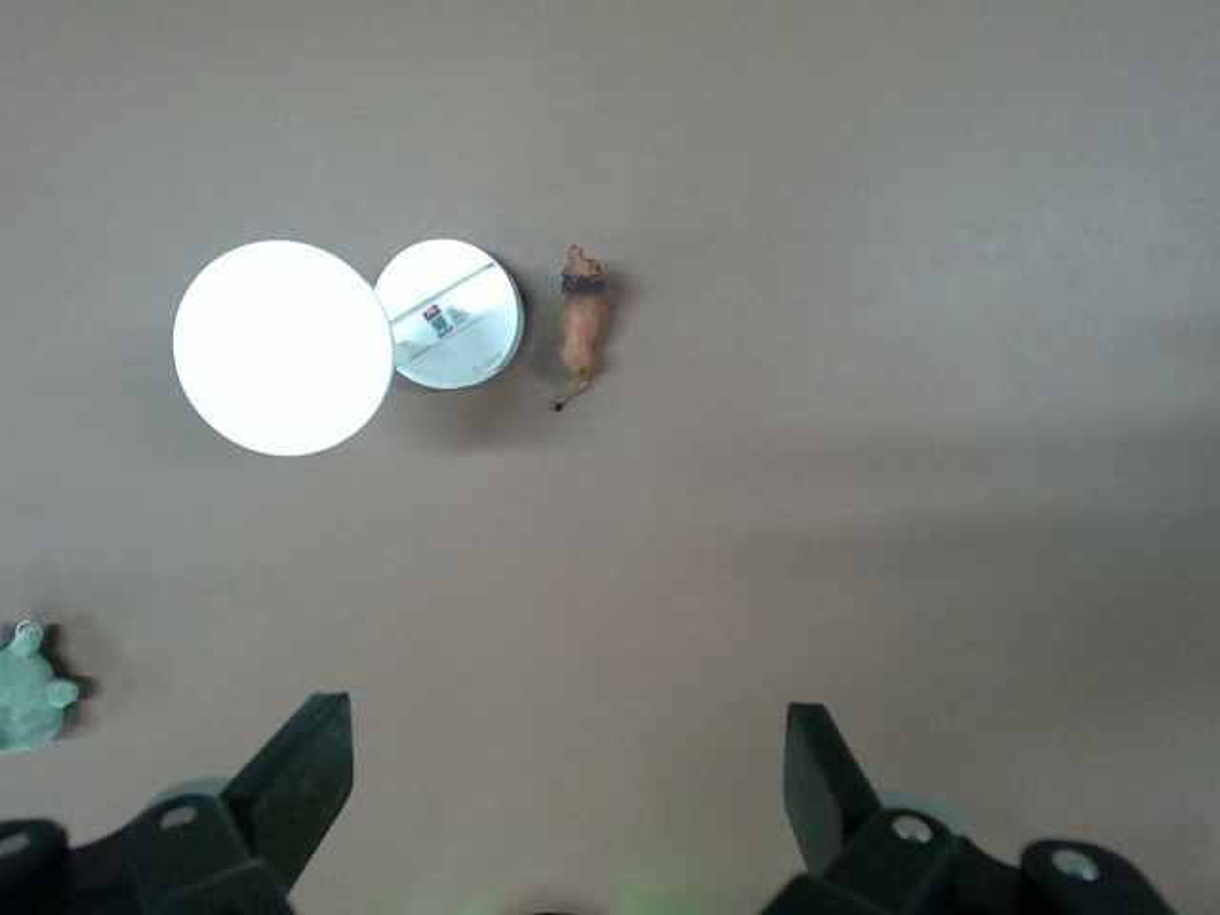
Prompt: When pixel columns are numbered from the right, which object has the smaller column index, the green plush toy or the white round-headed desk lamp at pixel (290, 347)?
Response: the white round-headed desk lamp

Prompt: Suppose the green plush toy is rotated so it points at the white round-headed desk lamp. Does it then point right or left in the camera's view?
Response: right

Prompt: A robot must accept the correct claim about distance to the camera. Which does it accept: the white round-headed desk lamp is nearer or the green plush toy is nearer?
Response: the white round-headed desk lamp is nearer

